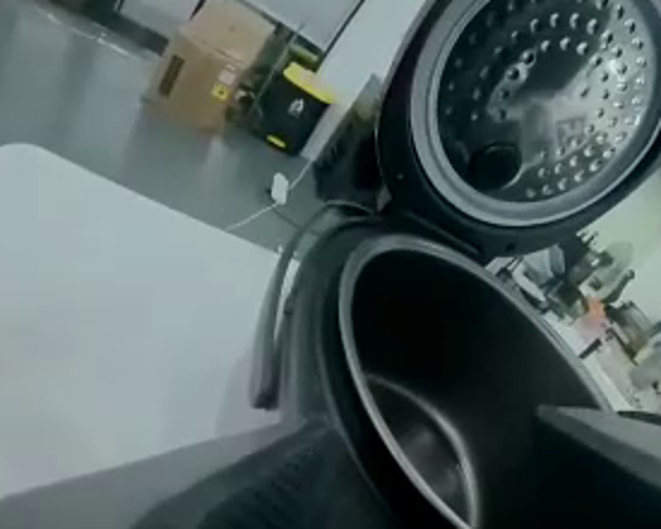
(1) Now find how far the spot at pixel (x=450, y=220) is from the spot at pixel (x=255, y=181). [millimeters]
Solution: 2026 mm
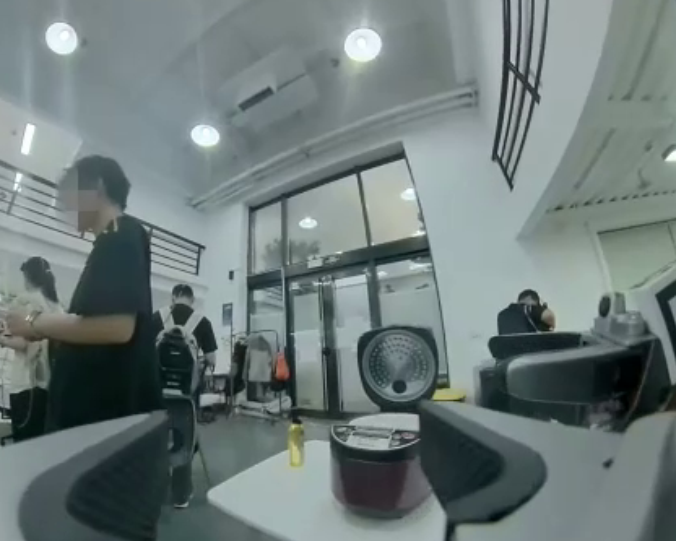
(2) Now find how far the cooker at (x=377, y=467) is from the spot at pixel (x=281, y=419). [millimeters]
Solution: 3903 mm
